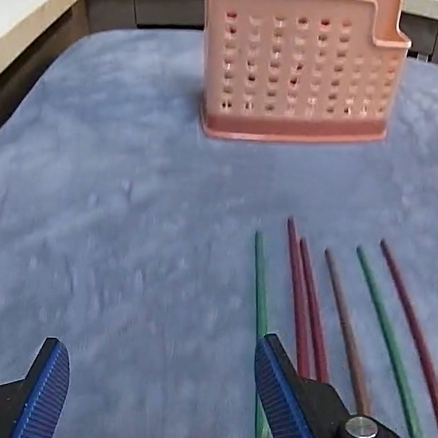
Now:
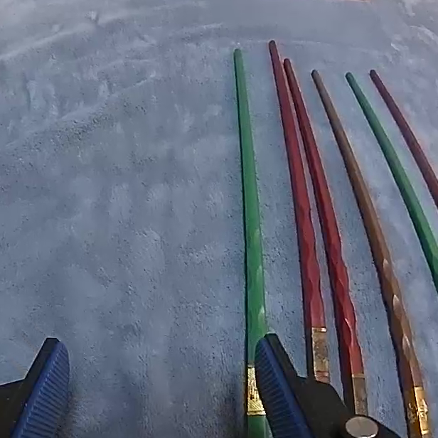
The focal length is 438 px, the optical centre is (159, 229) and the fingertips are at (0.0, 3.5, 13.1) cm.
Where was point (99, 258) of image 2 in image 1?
out of view
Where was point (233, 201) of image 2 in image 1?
[247, 397]
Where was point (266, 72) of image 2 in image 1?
[284, 256]
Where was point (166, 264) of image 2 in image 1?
out of view
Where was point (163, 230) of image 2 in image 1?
[190, 425]
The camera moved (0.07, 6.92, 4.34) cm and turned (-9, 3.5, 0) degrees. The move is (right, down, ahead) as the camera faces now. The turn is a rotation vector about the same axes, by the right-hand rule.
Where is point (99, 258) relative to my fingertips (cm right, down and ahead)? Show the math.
In image 1: out of view, so can't triangulate
Depth: about 18.1 cm
Right of the camera = (x - centre x) * depth / focal length = (99 - 159) * 18.1 / 438 = -2.5 cm
Down from the camera = (y - centre y) * depth / focal length = (258 - 229) * 18.1 / 438 = 1.2 cm
Offset = (right, down, depth) - fingertips = (-2.5, 1.2, 18.1) - (0.0, 3.5, 13.1) = (-2.5, -2.3, 5.0) cm
Between the fingers? no
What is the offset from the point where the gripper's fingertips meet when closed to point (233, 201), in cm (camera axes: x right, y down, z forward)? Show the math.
In image 1: (247, 397)
Lens distortion: too large to triangulate
Depth: about 19.9 cm
Right of the camera = (x - centre x) * depth / focal length = (233 - 159) * 19.9 / 438 = 3.4 cm
Down from the camera = (y - centre y) * depth / focal length = (201 - 229) * 19.9 / 438 = -1.3 cm
Offset = (right, down, depth) - fingertips = (3.4, -1.3, 19.9) - (0.0, 3.5, 13.1) = (3.4, -4.8, 6.8) cm
Between the fingers? no
